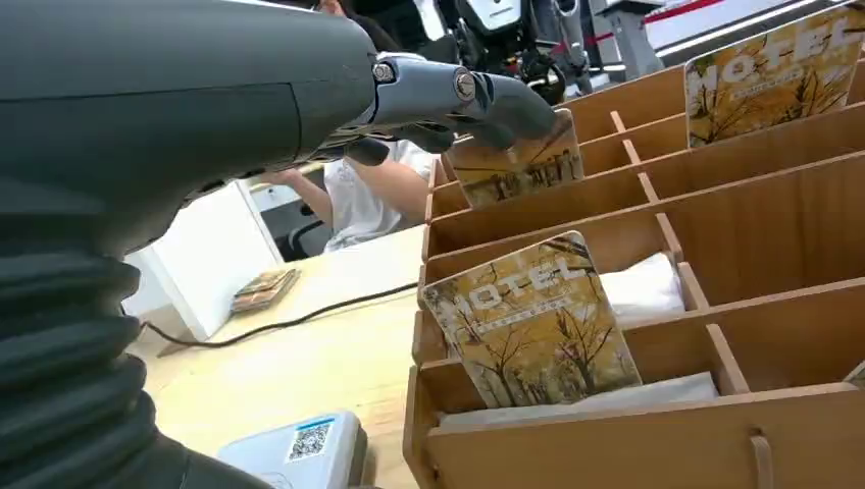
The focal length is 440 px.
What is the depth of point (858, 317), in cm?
11.6
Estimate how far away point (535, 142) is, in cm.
17.1
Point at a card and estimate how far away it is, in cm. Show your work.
Location: (520, 310)
Edges: (463, 361), (609, 306)
Size in pixels = sqrt((609 - 463)**2 + (361 - 306)**2) = 156 px
Physical size ~ 4.8 cm
Distance from the camera = focal length * physical size / size in pixels = 440 * 4.8 / 156 = 13.5 cm
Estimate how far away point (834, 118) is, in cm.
15.5
